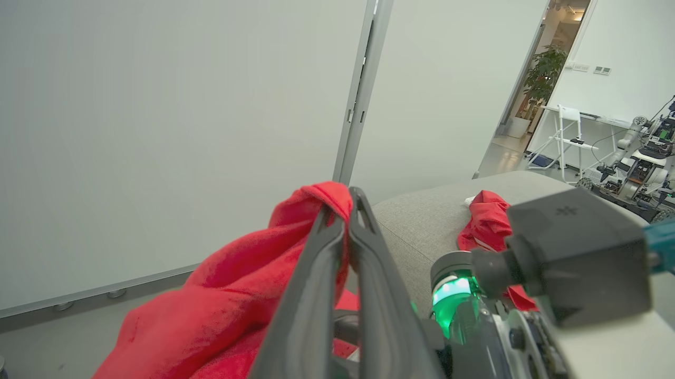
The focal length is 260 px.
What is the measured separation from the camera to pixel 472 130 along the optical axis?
1183 mm

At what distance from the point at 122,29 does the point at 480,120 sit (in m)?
1.280

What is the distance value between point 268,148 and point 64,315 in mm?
584

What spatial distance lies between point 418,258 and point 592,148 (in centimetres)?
343.4

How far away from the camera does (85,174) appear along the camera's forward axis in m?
0.438

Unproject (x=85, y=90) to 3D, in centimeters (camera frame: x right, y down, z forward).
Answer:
(-40.1, -14.4, 39.0)

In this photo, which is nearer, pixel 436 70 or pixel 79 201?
pixel 79 201

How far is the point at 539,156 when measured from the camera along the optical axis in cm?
327.6

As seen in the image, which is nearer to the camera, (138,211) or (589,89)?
(138,211)

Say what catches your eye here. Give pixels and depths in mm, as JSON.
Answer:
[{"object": "seat", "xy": [422, 216], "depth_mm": 536}]

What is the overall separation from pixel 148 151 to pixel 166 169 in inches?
1.84

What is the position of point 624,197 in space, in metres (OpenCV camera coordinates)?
(2.264, 0.126, 1.918)

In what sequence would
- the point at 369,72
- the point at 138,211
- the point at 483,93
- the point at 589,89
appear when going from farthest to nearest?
the point at 589,89 → the point at 483,93 → the point at 369,72 → the point at 138,211

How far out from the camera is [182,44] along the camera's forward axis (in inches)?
17.25

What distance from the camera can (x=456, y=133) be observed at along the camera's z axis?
111.3 cm

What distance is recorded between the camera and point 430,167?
1.114m

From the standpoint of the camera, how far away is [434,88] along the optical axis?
2.937 feet

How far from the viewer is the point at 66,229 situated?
45.4 centimetres
